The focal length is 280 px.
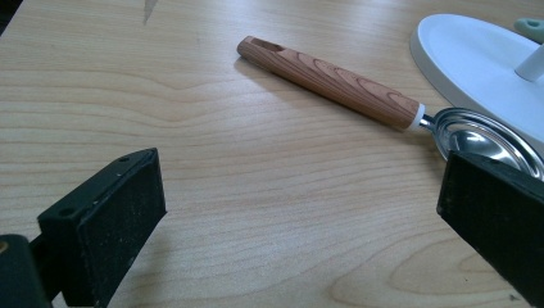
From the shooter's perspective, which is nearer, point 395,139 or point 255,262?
point 255,262

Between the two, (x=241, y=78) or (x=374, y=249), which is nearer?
(x=374, y=249)

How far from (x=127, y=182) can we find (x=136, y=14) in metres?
0.174

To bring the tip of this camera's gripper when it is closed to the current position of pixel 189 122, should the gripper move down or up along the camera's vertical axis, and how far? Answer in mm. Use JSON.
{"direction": "up", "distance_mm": 18}

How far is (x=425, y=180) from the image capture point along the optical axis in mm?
156

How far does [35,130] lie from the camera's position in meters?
0.122

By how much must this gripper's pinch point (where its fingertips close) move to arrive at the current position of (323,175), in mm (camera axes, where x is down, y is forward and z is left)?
(9, 31, -16)

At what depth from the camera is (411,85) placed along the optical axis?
8.55 inches

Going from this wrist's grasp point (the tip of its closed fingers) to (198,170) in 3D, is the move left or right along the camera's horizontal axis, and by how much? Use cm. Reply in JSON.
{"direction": "left", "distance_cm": 4.4}

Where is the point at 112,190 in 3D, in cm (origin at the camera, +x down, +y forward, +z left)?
(0.8, 6.2, 3.6)

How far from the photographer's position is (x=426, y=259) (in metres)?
0.125

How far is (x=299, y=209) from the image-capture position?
127 mm

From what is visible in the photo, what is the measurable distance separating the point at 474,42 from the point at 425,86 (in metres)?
0.110

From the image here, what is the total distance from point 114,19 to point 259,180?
5.93 inches

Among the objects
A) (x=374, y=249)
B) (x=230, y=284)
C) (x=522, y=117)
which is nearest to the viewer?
(x=230, y=284)

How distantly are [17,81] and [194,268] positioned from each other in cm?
12.8

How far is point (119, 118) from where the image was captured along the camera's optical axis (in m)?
0.136

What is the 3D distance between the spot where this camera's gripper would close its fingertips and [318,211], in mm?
32

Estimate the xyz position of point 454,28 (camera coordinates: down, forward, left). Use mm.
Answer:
(-130, 286, -189)

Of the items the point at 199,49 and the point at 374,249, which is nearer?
the point at 374,249

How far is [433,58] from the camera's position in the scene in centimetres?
23.1

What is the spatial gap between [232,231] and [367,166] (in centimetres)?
8.3

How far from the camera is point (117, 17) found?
0.186 m

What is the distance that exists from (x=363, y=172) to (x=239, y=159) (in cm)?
6.7

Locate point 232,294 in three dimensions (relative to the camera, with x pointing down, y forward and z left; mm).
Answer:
(50, 100, 14)

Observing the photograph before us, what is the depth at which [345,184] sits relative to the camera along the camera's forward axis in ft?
0.465

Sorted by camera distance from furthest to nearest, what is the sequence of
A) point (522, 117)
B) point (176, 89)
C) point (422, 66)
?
point (422, 66) → point (522, 117) → point (176, 89)
